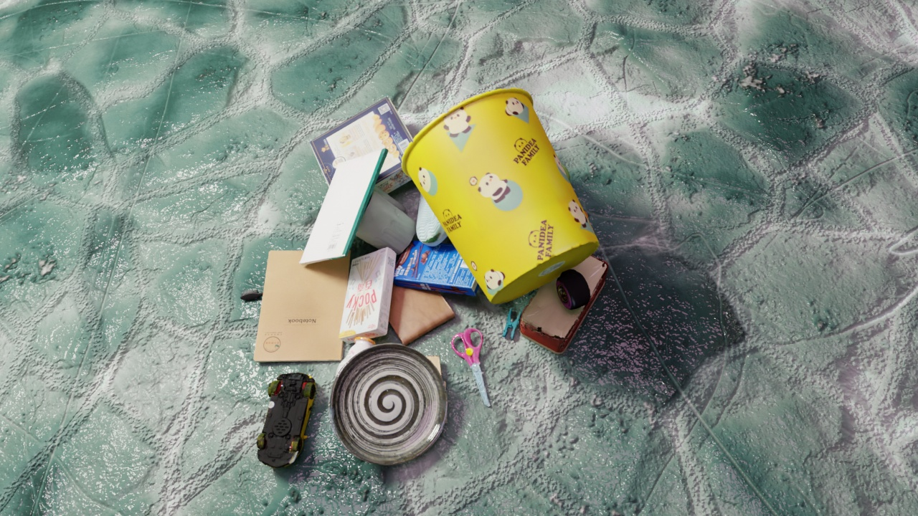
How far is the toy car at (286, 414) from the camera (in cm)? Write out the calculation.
Edge pixels: (295, 372), (275, 467)
Physical span ≈ 15.1 cm
Apparent span = √((295 − 275)² + (467 − 372)²) = 97 px
Focal length ≈ 660 px
Distance from the camera = focal length × physical span / apparent span = 660 × 15.1 / 97 = 102.7 cm
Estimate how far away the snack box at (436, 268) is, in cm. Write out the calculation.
Edge pixels: (394, 276), (477, 284)
Physical span ≈ 14.3 cm
Apparent span = √((477 − 394)² + (284 − 276)²) = 83 px
Distance from the camera = focal length × physical span / apparent span = 660 × 14.3 / 83 = 113.7 cm
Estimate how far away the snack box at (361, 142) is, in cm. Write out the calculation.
Edge pixels: (326, 182), (409, 133)
Physical span ≈ 18.4 cm
Apparent span = √((409 − 326)² + (182 − 133)²) = 96 px
Distance from the camera = focal length × physical span / apparent span = 660 × 18.4 / 96 = 126.5 cm
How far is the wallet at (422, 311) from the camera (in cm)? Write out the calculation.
Edge pixels: (390, 325), (442, 295)
Physical span ≈ 10.1 cm
Apparent span = √((442 − 390)² + (325 − 295)²) = 60 px
Distance from the camera = focal length × physical span / apparent span = 660 × 10.1 / 60 = 111.1 cm
